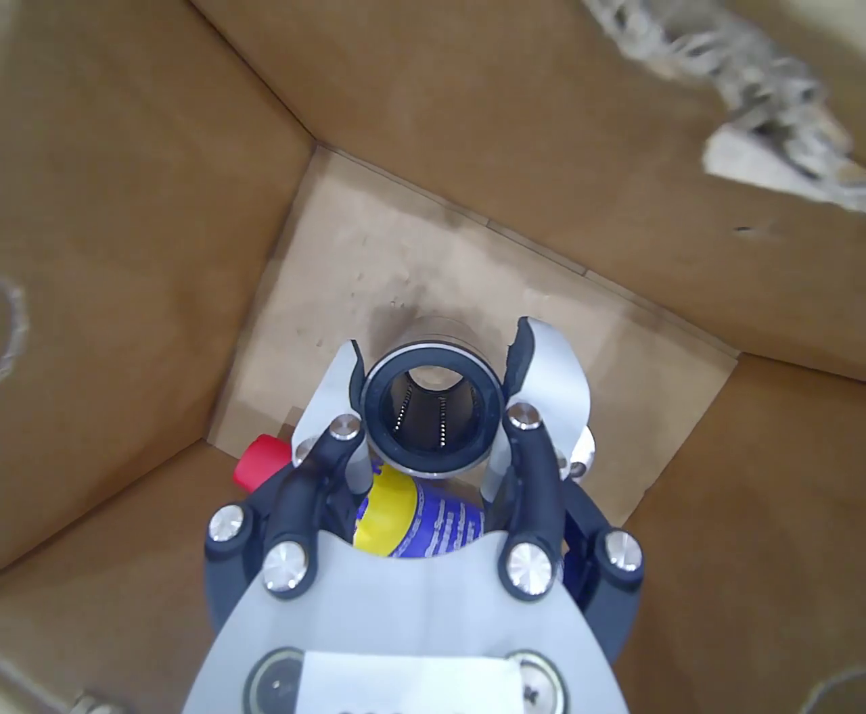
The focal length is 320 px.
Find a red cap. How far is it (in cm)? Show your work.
Pixel: (259, 461)
Edges: (234, 481), (284, 441)
Apparent size = √((284 − 234)² + (481 − 441)²) = 64 px
Physical size ≈ 3.5 cm
Distance from the camera = focal length × physical size ÷ apparent size = 320 × 3.5 ÷ 64 = 17.5 cm
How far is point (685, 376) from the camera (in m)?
0.192
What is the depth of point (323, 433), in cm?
8.9
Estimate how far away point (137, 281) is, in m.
0.126
